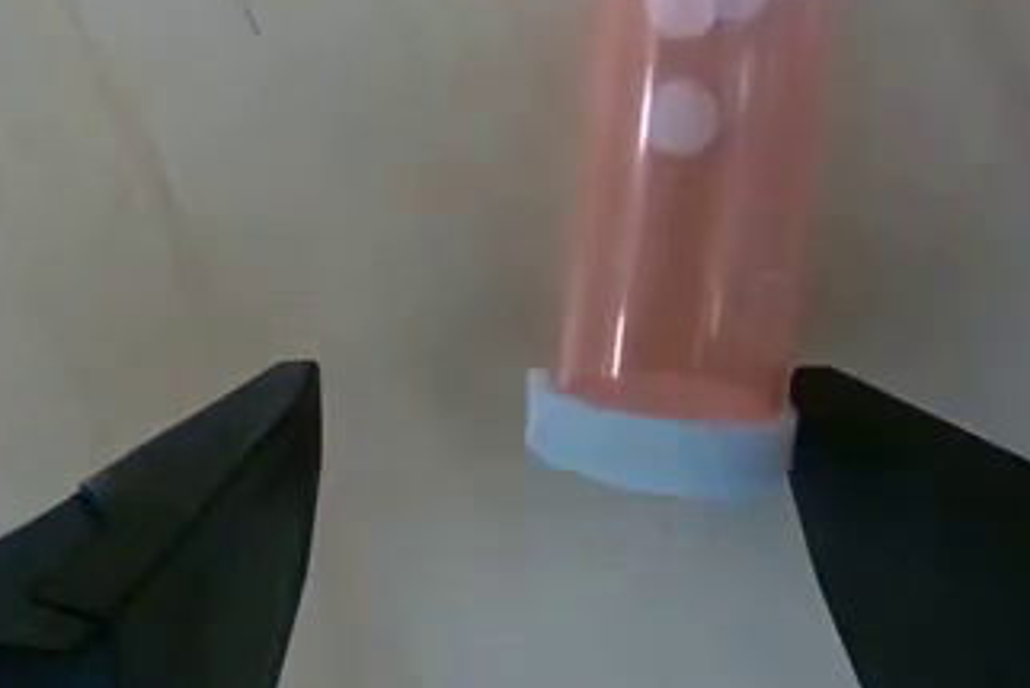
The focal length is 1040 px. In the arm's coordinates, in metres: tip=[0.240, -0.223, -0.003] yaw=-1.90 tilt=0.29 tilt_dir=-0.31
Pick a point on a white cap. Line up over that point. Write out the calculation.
White cap: pixel (657, 440)
Spot straight below the gripper: (576, 417)
Offset right in the image ≈ 0.007 m
Offset up in the image ≈ -0.002 m
Image right, in the arm's axes = (cos(yaw), sin(yaw)) = (cos(-1.90), sin(-1.90)) = (-0.323, -0.946)
Image up, in the arm's axes = (-sin(yaw), cos(yaw)) = (0.946, -0.323)
Move = offset right × image right + offset up × image up = 0.007 × (-0.323, -0.946) + (-0.002) × (0.946, -0.323) = (-0.004, -0.006) m
Goal = tip + move = (0.240, -0.223) + (-0.004, -0.006) = (0.236, -0.229) m
Distance to move = √((-0.004)² + (-0.006)²) = 0.007 m
Already lined up (within 0.02 m)? 0.007 < 0.02, so yes
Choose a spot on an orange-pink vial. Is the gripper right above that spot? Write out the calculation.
Orange-pink vial: pixel (692, 132)
Spot straight below the gripper: (576, 417)
Offset right in the image ≈ 0.012 m
Offset up in the image ≈ 0.030 m
Image right, in the arm's axes = (cos(yaw), sin(yaw)) = (cos(-1.90), sin(-1.90)) = (-0.323, -0.946)
Image up, in the arm's axes = (-sin(yaw), cos(yaw)) = (0.946, -0.323)
Move = offset right × image right + offset up × image up = 0.012 × (-0.323, -0.946) + 0.030 × (0.946, -0.323) = (0.025, -0.021) m
Goal = tip + move = (0.240, -0.223) + (0.025, -0.021) = (0.265, -0.244) m
Distance to move = √(0.025² + (-0.021)²) = 0.033 m
Lined up (within 0.02 m)? 0.033 ≥ 0.02, so no
